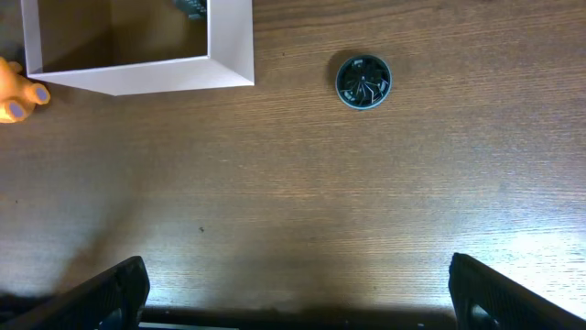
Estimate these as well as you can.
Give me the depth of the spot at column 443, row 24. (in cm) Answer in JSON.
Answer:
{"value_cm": 28.8}
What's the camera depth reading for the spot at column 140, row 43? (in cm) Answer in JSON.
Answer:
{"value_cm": 35.8}
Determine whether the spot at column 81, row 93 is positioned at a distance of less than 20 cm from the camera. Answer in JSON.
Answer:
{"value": false}
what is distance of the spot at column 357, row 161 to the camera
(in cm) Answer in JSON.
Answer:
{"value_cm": 31.3}
